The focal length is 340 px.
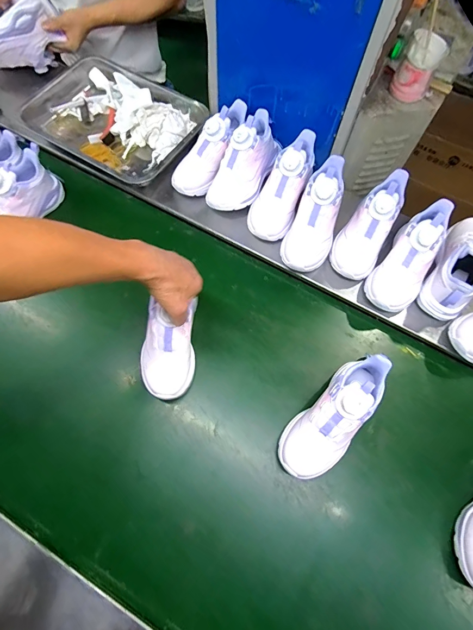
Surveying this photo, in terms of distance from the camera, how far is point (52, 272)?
0.999 feet

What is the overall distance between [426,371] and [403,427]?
0.370 feet

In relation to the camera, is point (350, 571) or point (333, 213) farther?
point (333, 213)

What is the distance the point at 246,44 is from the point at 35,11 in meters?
0.491

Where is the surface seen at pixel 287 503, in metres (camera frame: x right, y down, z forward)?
(0.079, 0.290, 0.514)

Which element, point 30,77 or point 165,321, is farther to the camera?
point 30,77

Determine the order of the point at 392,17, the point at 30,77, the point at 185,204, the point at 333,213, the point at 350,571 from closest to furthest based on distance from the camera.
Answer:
1. the point at 392,17
2. the point at 350,571
3. the point at 333,213
4. the point at 185,204
5. the point at 30,77

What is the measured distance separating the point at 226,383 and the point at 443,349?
39.0 cm

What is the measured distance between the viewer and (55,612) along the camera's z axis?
453 mm

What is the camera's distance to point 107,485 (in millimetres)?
513

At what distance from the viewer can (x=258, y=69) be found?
2.011ft

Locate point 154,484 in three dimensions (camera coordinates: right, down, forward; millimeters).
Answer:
(-127, 261, 516)

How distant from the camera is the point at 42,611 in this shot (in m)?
0.454

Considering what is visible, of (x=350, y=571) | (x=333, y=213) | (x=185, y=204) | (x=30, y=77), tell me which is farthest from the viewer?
(x=30, y=77)

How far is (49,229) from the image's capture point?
0.996ft

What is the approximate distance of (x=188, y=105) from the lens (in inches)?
29.79

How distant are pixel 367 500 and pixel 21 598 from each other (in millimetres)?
514

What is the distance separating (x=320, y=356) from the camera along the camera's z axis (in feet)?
2.005

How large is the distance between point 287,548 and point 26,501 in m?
0.397

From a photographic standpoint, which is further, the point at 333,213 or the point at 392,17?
the point at 333,213

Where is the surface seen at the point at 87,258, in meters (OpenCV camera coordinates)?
(-0.146, -0.056, 0.329)

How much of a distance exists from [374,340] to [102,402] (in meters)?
0.496

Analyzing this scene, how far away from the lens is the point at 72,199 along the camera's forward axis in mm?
783
